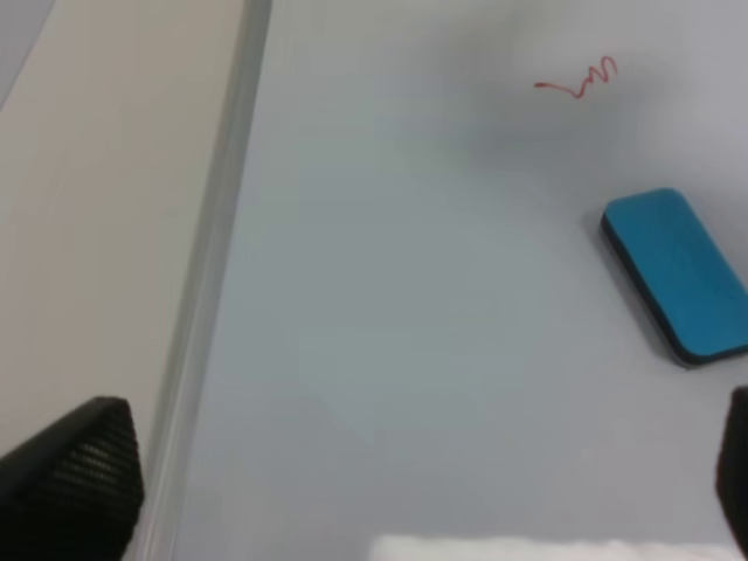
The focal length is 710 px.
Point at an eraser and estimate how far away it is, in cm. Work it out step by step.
Pixel: (679, 271)
Edge pixels: (642, 298), (720, 252)
Span in the image = √((720 − 642)² + (298 − 252)²) = 91 px
Physical span ≈ 5.1 cm
Distance from the camera = focal length × physical span / span in the image = 710 × 5.1 / 91 = 39.8 cm
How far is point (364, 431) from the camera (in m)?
0.356
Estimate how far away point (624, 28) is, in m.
0.535
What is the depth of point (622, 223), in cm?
41.2
